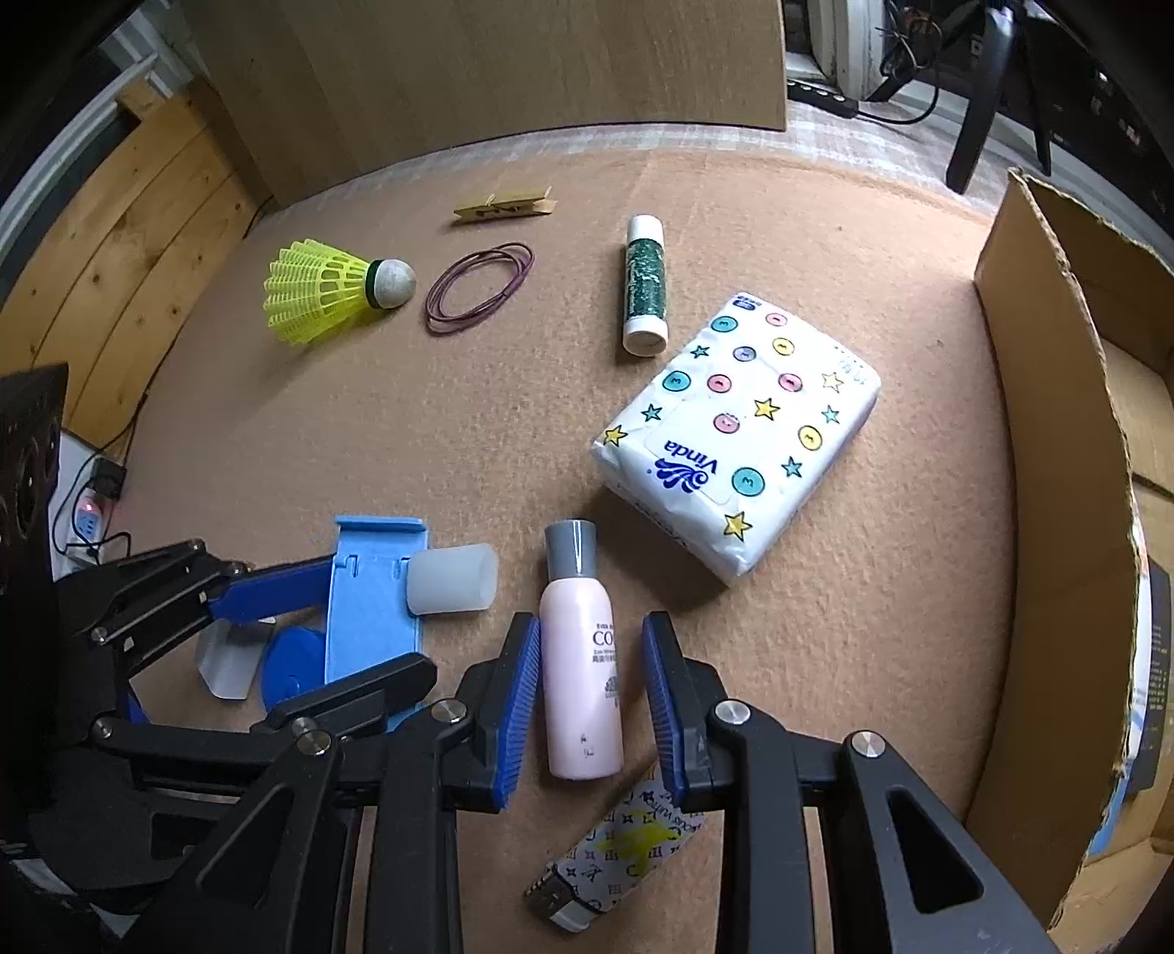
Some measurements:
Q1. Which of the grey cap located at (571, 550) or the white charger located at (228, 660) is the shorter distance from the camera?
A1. The grey cap.

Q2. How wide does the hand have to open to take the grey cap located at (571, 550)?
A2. Approx. 0.014 m.

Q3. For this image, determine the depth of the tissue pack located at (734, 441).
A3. Approx. 0.109 m.

